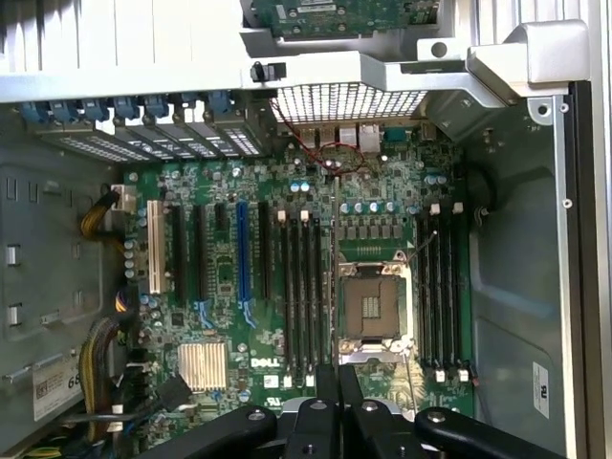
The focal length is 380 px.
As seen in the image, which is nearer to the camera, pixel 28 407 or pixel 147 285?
pixel 28 407

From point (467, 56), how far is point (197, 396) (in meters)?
0.35

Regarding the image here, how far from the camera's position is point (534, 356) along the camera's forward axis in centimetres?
24.3

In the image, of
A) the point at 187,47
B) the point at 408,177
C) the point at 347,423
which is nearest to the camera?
the point at 347,423

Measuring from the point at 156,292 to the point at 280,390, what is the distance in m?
0.15

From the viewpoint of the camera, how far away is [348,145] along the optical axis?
328mm

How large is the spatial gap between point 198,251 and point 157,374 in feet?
0.41

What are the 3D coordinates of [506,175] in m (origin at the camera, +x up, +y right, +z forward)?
(0.042, 0.144, 0.268)

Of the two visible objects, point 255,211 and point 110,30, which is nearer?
point 255,211

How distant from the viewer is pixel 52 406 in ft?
0.89

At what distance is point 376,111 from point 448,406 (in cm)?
27.3

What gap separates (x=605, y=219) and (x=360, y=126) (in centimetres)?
18.8

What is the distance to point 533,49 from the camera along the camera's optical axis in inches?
7.73

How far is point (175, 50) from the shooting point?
379 millimetres

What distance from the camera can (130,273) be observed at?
1.149ft

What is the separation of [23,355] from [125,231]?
0.14 m

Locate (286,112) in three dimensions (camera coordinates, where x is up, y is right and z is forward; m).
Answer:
(0.094, -0.014, 0.290)

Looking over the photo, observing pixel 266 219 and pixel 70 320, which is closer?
pixel 70 320

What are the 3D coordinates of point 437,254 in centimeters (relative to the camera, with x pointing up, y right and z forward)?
(-1.9, 12.1, 34.5)

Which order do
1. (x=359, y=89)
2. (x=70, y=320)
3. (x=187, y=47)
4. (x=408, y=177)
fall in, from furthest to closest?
(x=187, y=47), (x=408, y=177), (x=70, y=320), (x=359, y=89)

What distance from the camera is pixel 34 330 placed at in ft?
0.84

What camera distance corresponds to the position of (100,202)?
29.7 cm

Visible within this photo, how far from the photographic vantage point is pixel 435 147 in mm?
348
